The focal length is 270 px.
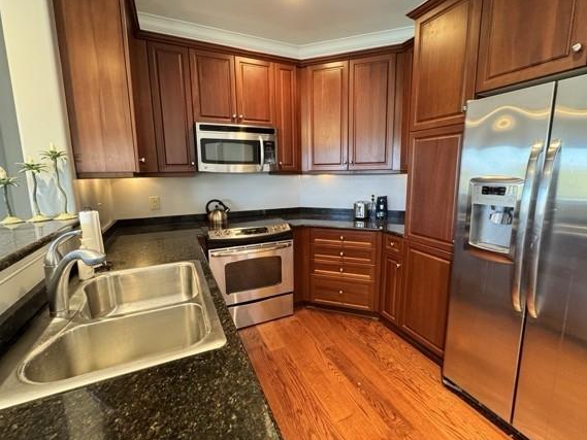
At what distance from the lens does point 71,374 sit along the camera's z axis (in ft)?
2.81

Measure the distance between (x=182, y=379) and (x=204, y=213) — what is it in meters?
2.26

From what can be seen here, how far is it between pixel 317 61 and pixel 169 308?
98.6 inches

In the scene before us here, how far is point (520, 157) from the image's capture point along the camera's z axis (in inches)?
48.5

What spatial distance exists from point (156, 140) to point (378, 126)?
193cm

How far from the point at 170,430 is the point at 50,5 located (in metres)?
2.00

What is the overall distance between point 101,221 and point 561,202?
105 inches

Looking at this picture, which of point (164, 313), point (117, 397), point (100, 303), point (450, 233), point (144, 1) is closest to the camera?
point (117, 397)

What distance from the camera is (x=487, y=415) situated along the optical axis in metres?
1.54

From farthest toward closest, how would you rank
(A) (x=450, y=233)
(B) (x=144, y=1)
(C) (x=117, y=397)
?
(B) (x=144, y=1)
(A) (x=450, y=233)
(C) (x=117, y=397)

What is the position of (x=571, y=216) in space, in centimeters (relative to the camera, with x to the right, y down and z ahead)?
(113, -1, 109)

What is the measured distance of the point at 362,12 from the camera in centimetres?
209

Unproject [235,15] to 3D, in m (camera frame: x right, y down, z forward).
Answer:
(-0.46, -1.64, 2.14)

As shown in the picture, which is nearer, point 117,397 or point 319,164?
point 117,397

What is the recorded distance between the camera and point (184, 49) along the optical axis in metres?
2.20

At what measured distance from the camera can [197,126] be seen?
2259mm

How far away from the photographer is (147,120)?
2.15m

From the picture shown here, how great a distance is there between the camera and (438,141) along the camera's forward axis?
1.67 metres

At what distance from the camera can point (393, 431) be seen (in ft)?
4.87

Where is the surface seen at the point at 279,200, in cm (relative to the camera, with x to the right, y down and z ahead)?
(-16, -23, 310)

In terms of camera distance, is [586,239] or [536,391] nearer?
[586,239]

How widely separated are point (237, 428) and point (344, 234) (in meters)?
2.04

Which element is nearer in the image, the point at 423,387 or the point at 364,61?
the point at 423,387
